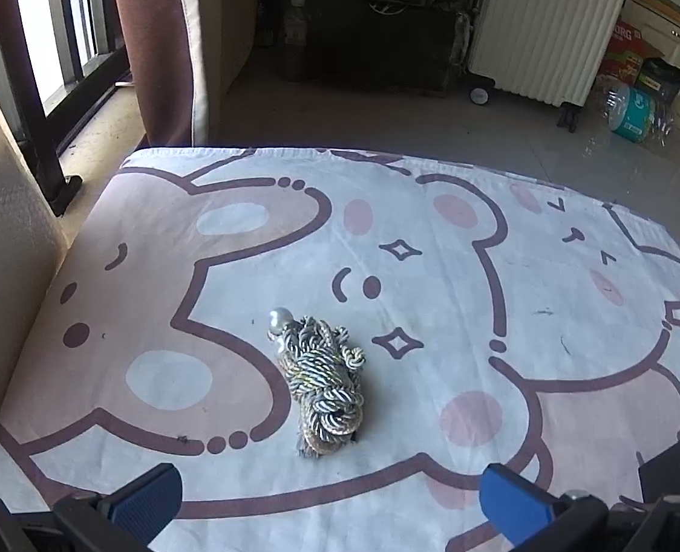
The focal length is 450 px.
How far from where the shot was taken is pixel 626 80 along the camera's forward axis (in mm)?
1254

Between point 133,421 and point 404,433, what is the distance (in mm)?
184

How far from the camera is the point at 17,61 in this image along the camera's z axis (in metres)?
0.370

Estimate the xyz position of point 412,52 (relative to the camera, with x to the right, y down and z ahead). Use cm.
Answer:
(17.3, -55.3, 99.6)

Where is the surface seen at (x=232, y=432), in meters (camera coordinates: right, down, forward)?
(-0.070, 0.099, 0.270)

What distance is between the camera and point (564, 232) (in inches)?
18.21

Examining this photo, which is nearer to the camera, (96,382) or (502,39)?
(96,382)

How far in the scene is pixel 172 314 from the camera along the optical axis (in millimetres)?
333

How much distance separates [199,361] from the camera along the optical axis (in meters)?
0.306

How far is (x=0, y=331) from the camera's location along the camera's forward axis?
29.5cm

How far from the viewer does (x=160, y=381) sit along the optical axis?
0.293 m

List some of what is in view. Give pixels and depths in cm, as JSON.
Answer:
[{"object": "cloth", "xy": [453, 260], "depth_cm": 40.1}]

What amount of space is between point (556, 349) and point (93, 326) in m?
0.379

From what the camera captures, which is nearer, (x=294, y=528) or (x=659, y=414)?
(x=294, y=528)

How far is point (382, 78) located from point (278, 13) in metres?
0.312

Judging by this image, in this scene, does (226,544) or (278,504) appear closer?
(226,544)

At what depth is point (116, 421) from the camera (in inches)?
10.56

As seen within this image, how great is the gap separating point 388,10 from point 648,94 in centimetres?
103.2
